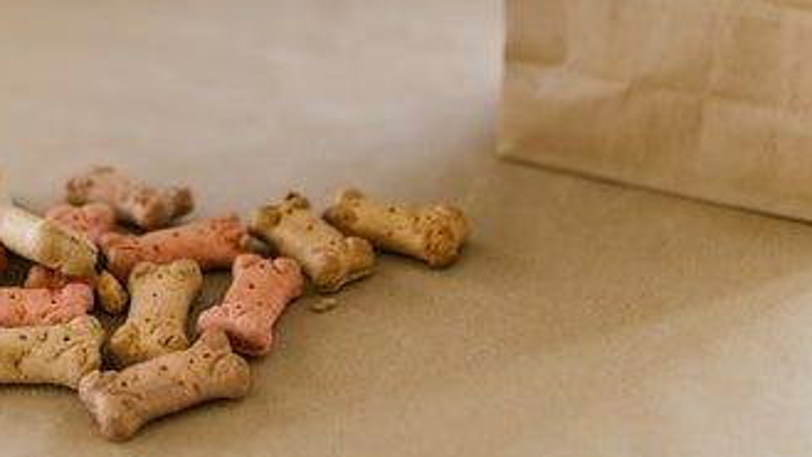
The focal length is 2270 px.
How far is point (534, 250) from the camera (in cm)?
76.5
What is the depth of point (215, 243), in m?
0.76
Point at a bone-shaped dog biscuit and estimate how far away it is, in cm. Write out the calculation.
Location: (164, 386)
Opposite edges: (87, 408), (245, 361)
Apparent size = √((245 - 87)² + (408 - 361)²) = 165 px
Real size ≈ 4.9 cm
Depth = focal length · real size / apparent size = 2270 · 4.9 / 165 = 67.4 cm
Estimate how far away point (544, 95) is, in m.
0.82
